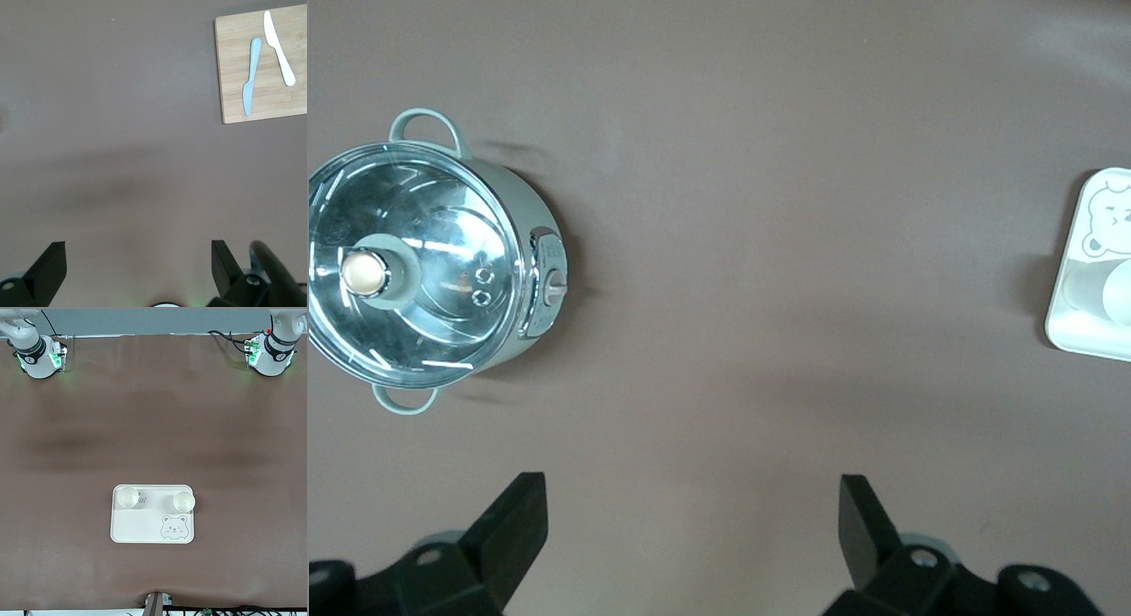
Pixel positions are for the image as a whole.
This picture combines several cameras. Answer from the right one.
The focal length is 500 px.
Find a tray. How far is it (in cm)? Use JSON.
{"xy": [1097, 243], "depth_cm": 58.9}
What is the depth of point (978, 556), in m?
0.657
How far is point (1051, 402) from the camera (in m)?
0.625
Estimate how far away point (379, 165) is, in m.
0.479
